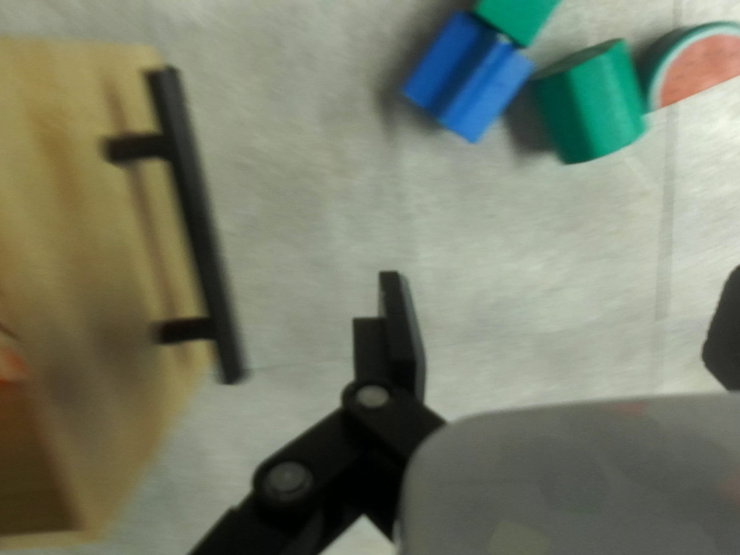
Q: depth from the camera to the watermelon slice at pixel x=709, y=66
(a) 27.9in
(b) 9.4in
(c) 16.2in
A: b
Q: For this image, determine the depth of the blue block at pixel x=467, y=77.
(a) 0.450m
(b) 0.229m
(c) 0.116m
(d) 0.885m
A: b
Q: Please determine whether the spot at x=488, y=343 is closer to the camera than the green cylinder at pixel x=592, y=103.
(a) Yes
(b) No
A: b
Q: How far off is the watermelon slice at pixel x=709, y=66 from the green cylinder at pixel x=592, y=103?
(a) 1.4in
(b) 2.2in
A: b
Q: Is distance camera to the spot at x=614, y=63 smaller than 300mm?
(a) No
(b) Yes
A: b
